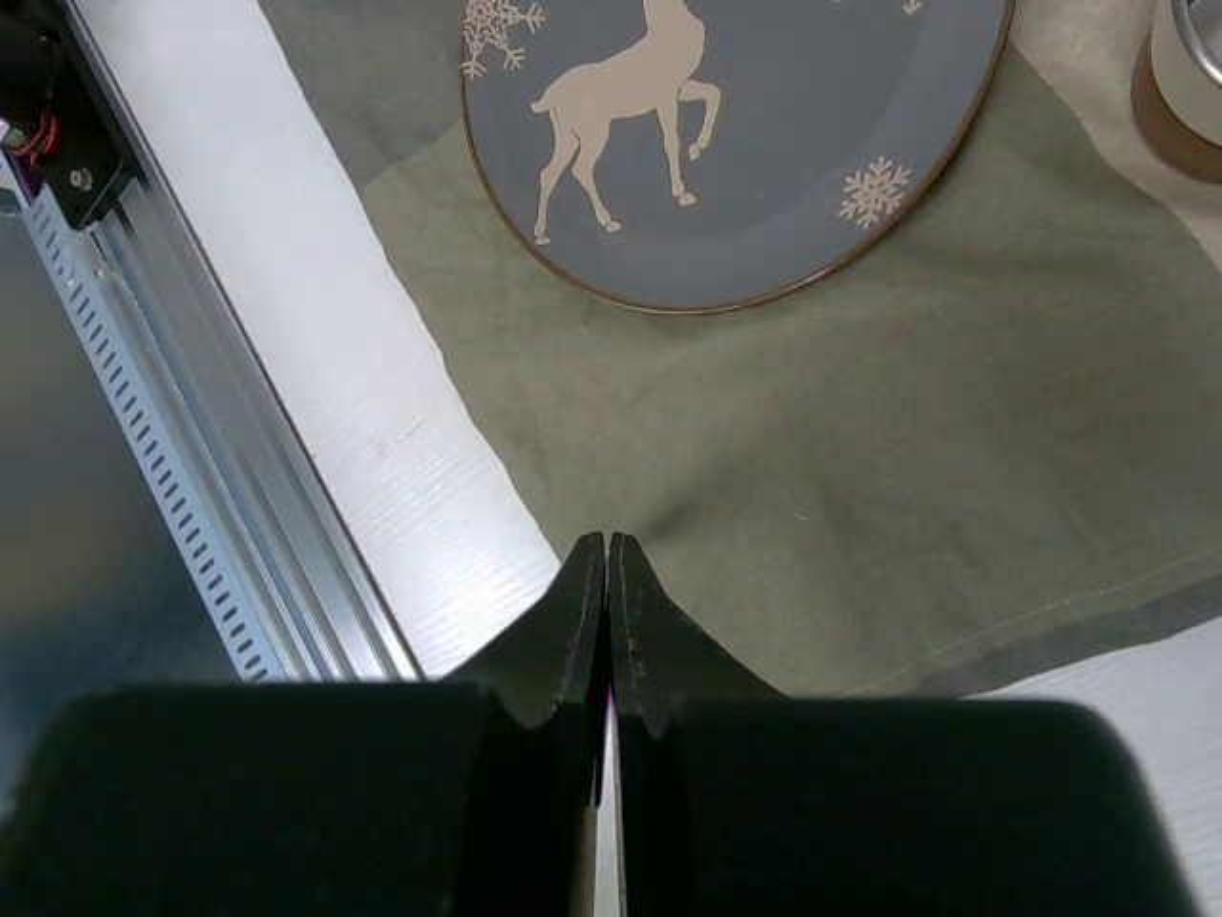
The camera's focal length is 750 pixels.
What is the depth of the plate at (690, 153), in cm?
29.9
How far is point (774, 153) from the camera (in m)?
0.280
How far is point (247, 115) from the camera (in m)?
0.410
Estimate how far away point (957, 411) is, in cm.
26.4
